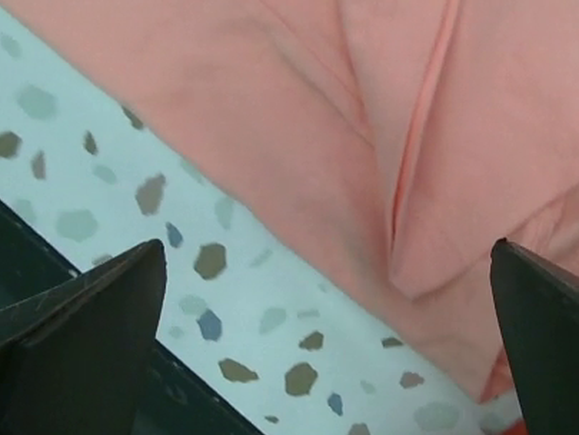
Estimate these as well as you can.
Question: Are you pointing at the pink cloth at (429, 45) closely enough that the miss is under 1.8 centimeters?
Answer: no

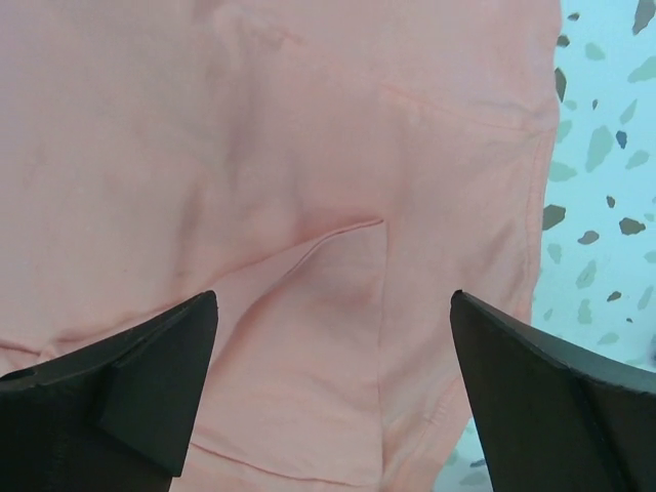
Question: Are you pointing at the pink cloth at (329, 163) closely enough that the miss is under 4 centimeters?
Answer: yes

